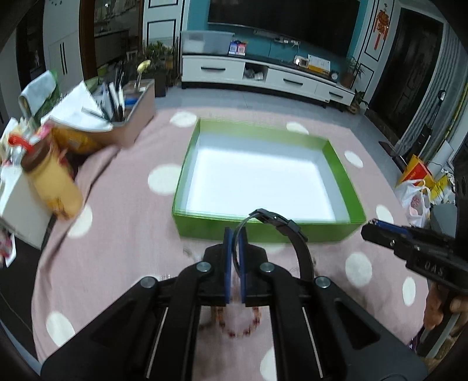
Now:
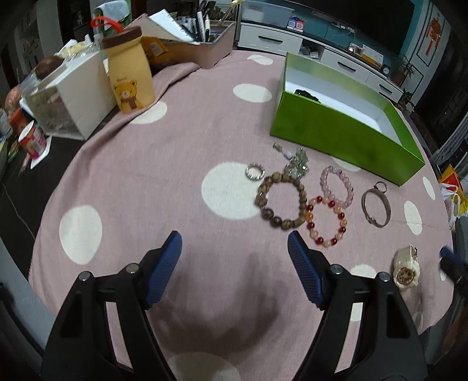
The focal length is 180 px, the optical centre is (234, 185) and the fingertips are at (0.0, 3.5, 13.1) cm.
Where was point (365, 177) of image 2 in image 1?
[291, 253]
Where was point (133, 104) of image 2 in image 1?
[65, 214]
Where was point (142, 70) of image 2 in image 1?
[61, 184]
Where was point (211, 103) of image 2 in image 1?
[127, 204]
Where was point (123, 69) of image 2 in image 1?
[46, 189]
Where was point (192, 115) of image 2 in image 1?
[113, 222]
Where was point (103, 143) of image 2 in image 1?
[53, 257]
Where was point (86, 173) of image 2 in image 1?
[49, 286]
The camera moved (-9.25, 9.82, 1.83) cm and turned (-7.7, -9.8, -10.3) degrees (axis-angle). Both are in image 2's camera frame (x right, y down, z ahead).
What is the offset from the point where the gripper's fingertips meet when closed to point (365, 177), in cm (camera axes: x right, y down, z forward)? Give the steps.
Match in image 1: (291, 253)
Lens distortion: too large to triangulate
Depth by eye ≈ 22.6 cm
Right of the camera ≈ 20.6 cm
Down from the camera ≈ -1.3 cm
From the fingertips = (right, down, depth) - fingertips = (20.6, -1.3, 22.6) - (0.0, 3.5, 13.1) = (20.6, -4.8, 9.5) cm
Between the fingers? no
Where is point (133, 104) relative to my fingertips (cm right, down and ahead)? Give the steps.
Match in image 1: (65, 214)
Lens distortion: too large to triangulate
Depth by eye ≈ 23.2 cm
Right of the camera ≈ -16.0 cm
Down from the camera ≈ -12.9 cm
From the fingertips = (right, down, depth) - fingertips = (-16.0, -12.9, 23.2) - (0.0, 3.5, 13.1) = (-16.0, -16.4, 10.1) cm
Between the fingers? no
